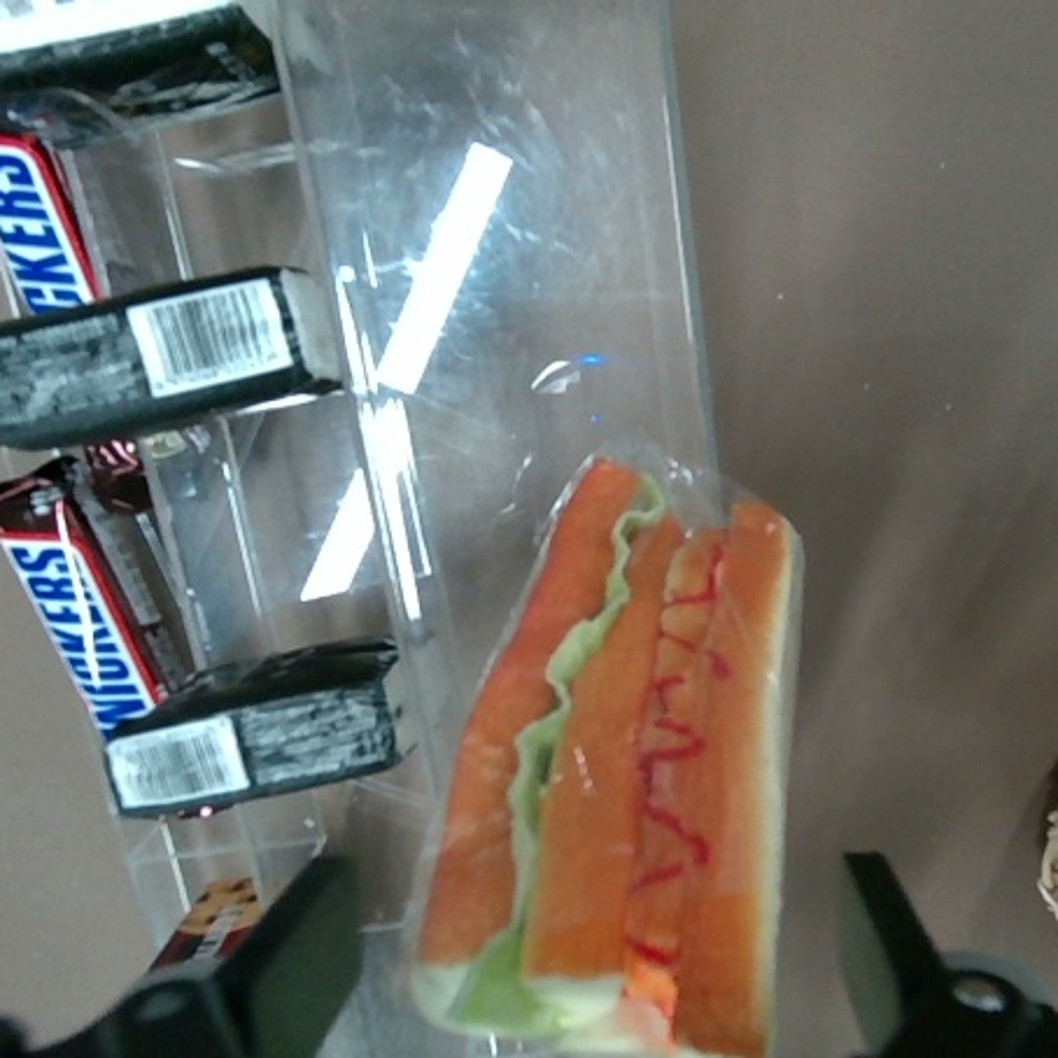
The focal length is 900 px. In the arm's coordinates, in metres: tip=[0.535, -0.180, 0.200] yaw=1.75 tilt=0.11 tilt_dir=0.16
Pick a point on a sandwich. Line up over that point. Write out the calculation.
Sandwich: at (618, 772)
Spot straight below the gripper: (606, 868)
Error right in the picture ≈ 0.004 m
Error up in the picture ≈ 0.028 m
Picture right, in the arm's axes = (cos(yaw), sin(yaw)) = (cos(1.75), sin(1.75)) = (-0.178, 0.984)
Picture up, in the arm's axes = (-sin(yaw), cos(yaw)) = (-0.984, -0.178)
Move = error right · picture right + error up · picture up = 0.004 · (-0.178, 0.984) + 0.028 · (-0.984, -0.178) = (-0.028, -0.001) m
Goal = tip + move = (0.535, -0.180) + (-0.028, -0.001) = (0.507, -0.181) m
Distance to move = √((-0.028)² + (-0.001)²) = 0.028 m
Lined up before moving (within 0.02 m)? 0.028 ≥ 0.02, so no
